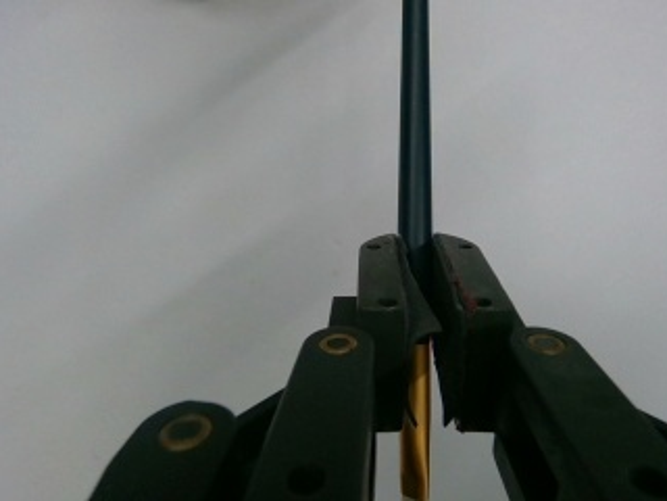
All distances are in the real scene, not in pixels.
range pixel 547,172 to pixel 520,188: 1.3 centimeters
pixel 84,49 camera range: 18.6 centimeters
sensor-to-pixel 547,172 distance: 17.7 centimeters
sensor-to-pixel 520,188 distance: 17.7 centimeters
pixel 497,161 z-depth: 17.8 centimeters
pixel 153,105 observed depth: 18.4 centimeters
